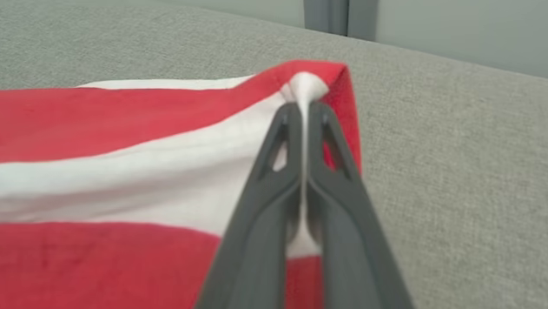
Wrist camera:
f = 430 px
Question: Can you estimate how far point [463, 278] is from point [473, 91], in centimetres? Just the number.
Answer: 12.2

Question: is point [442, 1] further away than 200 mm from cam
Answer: Yes.

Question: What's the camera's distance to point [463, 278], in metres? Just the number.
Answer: 0.178

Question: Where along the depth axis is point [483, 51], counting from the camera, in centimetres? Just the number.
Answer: 53.8

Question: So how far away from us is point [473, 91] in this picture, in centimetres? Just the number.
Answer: 24.9

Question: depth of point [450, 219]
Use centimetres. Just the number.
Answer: 19.5

